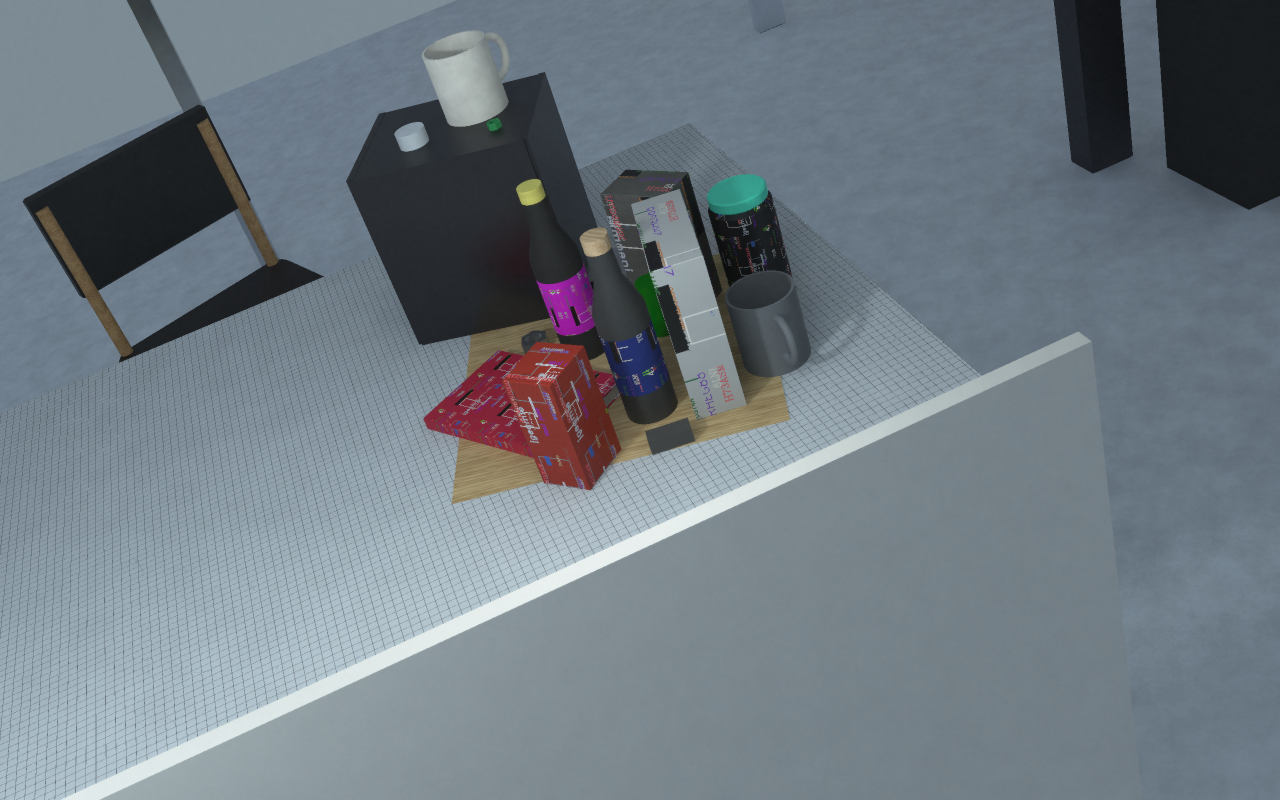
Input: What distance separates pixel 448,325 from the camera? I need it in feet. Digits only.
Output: 5.9
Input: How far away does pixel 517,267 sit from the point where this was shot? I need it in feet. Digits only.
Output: 5.8
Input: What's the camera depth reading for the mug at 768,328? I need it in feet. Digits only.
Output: 5.0
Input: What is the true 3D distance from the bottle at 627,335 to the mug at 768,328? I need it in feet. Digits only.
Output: 0.5
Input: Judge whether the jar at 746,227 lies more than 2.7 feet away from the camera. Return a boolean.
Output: True
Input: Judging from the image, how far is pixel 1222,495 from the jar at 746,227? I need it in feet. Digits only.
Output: 4.1
